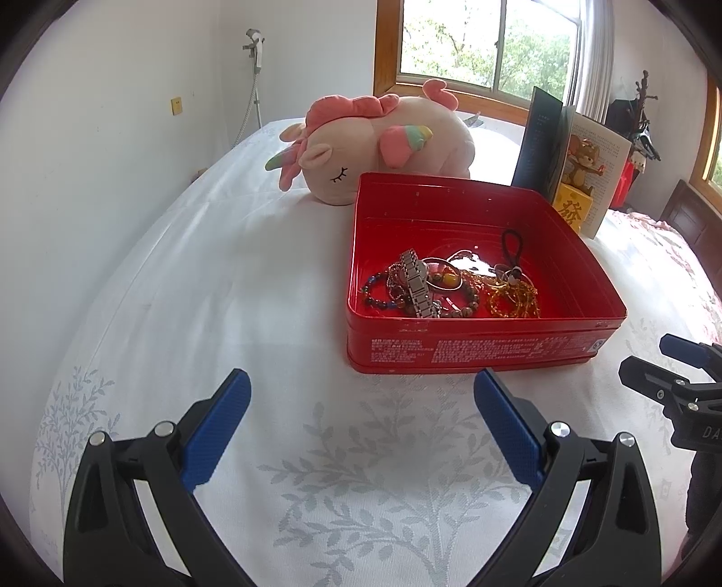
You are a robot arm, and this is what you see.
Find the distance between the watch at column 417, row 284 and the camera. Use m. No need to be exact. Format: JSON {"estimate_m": 0.25}
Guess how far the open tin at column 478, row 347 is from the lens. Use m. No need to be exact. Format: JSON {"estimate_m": 0.18}
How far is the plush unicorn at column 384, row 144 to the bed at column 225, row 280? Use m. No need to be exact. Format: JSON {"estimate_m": 0.25}
